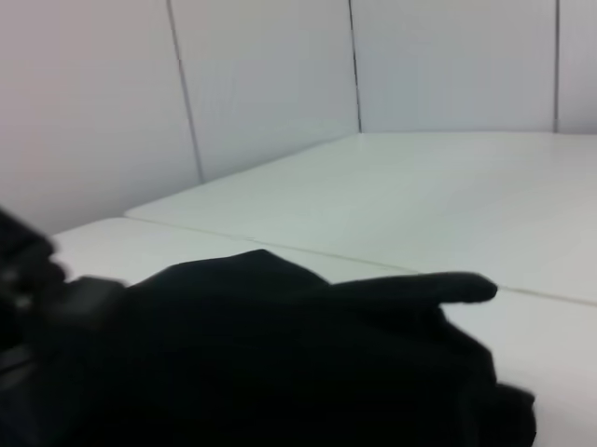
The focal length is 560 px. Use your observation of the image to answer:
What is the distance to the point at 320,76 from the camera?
1115mm

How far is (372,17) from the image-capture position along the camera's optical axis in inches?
42.97

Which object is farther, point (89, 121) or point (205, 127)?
point (205, 127)

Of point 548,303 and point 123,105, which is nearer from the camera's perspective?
point 548,303

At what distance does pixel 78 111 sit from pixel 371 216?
0.478 metres

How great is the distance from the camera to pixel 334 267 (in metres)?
0.526

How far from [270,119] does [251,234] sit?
45.3 cm

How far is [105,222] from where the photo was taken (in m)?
0.803

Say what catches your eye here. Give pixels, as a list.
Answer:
- shirt (281, 354)

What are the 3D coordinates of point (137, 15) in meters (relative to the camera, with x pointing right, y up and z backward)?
(-0.255, 0.322, -0.872)

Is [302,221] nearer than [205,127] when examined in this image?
Yes

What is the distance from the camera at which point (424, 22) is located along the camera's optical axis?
3.355 feet

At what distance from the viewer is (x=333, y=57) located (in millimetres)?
1126

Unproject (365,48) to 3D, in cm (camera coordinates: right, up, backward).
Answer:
(12.1, 35.1, -112.7)

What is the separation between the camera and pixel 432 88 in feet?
3.466

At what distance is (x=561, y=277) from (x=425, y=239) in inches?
5.67

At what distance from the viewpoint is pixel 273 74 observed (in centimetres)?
104.5

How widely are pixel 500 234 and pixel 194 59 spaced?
0.613 meters
